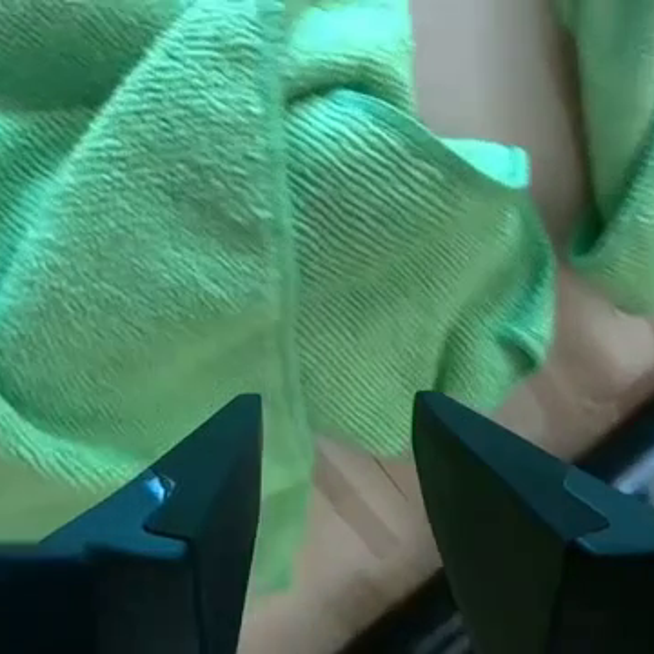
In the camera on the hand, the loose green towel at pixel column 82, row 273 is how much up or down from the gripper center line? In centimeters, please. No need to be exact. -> up 2
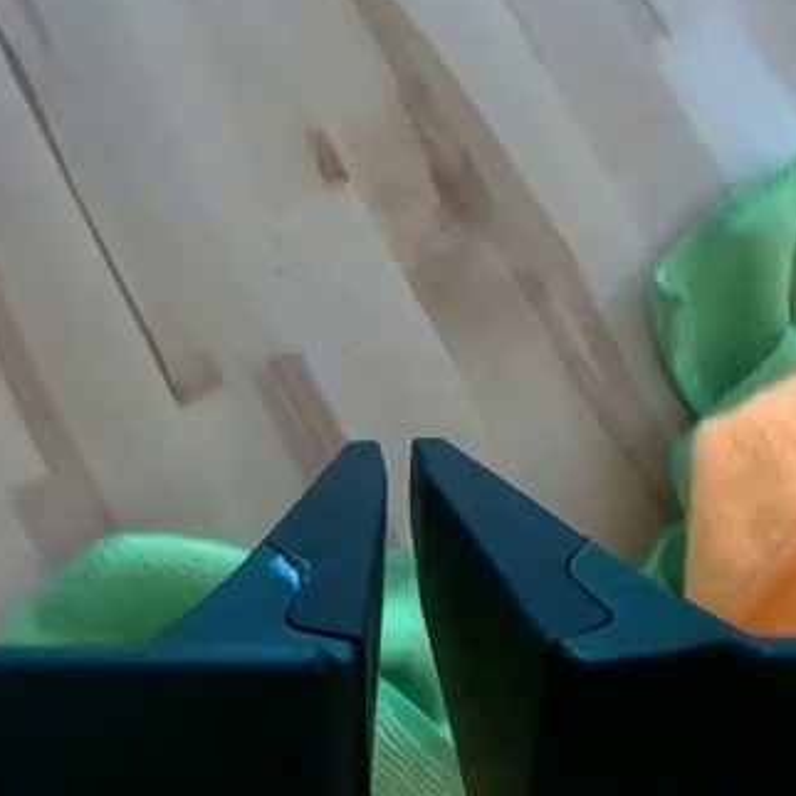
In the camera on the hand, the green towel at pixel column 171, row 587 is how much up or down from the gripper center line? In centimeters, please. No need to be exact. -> down 9
